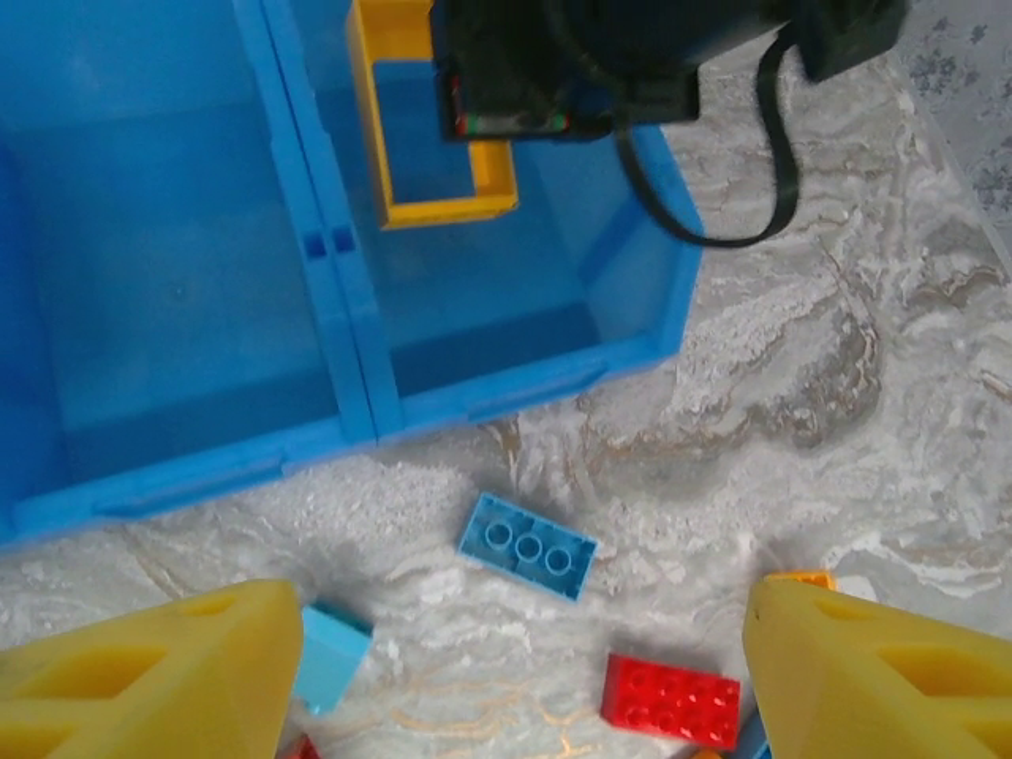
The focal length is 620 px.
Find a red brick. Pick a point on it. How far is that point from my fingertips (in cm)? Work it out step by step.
Where the fingertips would meet: pixel (522, 613), depth ~ 9.3 cm
Red brick: pixel (671, 698), depth ~ 29.8 cm
Forward = object depth - fingertip depth = 29.8 - 9.3 = 20.5 cm
Right of the fingertips ~ 7.5 cm
Down from the fingertips ~ 11.9 cm
Total distance = sqrt(forward**2 + right**2 + down**2) = sqrt(20.5**2 + 7.5**2 + 11.9**2) = 24.9 cm
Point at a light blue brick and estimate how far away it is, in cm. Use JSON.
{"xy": [528, 546], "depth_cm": 30.7}
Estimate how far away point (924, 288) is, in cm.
42.2
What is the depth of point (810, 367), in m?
0.387
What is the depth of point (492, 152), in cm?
29.1
